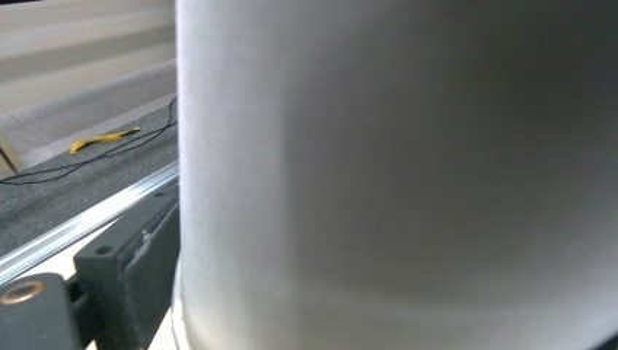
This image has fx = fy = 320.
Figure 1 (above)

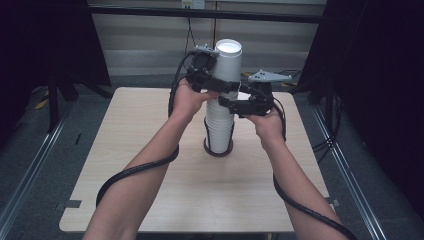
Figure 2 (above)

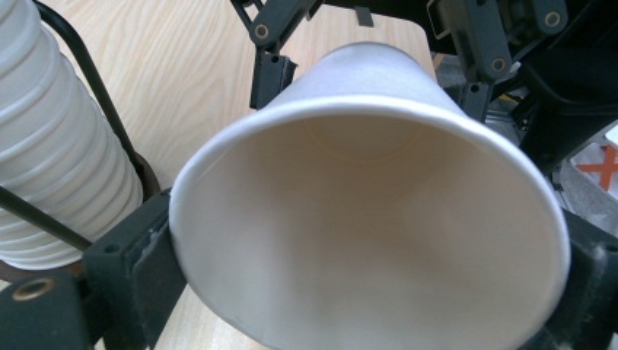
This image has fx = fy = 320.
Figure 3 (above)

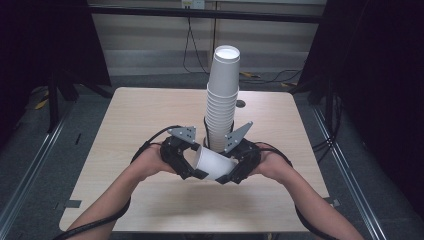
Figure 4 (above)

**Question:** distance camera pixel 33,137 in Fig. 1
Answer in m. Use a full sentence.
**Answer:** The z-distance from the camera to pixel 33,137 in Fig. 1 is 1.31 meters.

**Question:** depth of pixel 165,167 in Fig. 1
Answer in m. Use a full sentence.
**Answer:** Pixel 165,167 in Fig. 1 has a depth from the camera of 1.33 meters.

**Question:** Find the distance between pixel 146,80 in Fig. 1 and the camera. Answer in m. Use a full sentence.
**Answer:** The picture puts pixel 146,80 in Fig. 1 at a depth of 1.75 meters.

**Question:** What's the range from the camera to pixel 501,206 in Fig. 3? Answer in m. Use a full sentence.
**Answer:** From where the picture was taken, pixel 501,206 in Fig. 3 is about 0.07 meters away.

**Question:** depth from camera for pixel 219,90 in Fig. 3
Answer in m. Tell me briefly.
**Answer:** Pixel 219,90 in Fig. 3 sits 0.31 meters from the camera.

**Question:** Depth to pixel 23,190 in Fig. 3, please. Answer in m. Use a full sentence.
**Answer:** From where the picture was taken, pixel 23,190 in Fig. 3 is about 0.13 meters away.

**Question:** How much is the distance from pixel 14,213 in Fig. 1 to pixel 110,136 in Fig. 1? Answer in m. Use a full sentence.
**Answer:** A straight line from pixel 14,213 in Fig. 1 to pixel 110,136 in Fig. 1 would be 0.46 meters long.

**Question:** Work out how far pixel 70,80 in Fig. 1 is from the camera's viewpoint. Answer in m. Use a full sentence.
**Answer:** From where the picture was taken, pixel 70,80 in Fig. 1 is about 1.21 meters away.

